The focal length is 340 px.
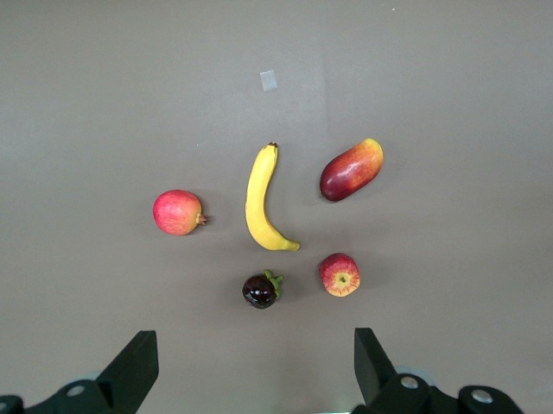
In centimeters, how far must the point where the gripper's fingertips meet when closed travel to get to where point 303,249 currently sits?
44.4

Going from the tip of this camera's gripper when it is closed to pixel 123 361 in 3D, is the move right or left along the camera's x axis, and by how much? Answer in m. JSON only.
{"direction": "left", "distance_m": 0.047}

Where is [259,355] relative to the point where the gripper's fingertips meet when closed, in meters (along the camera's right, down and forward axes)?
(-0.027, 0.218, 0.479)

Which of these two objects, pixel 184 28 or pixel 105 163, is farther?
pixel 105 163

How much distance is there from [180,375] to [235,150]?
0.453 metres

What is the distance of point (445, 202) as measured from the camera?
1.908ft

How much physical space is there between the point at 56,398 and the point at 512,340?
2.456 feet

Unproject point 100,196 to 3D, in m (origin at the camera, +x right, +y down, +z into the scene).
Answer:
(-0.321, -0.026, 0.599)

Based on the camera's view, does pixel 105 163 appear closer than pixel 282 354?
Yes

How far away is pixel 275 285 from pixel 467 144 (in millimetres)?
406

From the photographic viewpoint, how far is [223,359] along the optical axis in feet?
2.123

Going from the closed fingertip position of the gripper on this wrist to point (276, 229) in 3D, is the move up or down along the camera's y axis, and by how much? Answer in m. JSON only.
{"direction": "up", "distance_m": 0.028}

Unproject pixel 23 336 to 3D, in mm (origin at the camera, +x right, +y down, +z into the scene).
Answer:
(-501, 248, 652)

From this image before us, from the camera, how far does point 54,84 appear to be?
0.568 m

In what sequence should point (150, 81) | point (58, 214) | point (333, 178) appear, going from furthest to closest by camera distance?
point (58, 214), point (150, 81), point (333, 178)

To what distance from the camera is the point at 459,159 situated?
0.569m

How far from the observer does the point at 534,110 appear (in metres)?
0.552

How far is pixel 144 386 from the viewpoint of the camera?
13.5 centimetres

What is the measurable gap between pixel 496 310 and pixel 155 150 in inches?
26.86

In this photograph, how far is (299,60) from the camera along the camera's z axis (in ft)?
1.805

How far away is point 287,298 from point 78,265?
39.7 cm

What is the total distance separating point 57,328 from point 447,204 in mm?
767

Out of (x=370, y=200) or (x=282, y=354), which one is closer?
(x=370, y=200)

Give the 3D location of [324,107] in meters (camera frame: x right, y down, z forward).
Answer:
(0.076, -0.174, 0.562)

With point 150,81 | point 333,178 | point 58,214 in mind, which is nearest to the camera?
point 333,178

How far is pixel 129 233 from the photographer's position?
610 millimetres

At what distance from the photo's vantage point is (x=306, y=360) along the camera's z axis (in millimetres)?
642
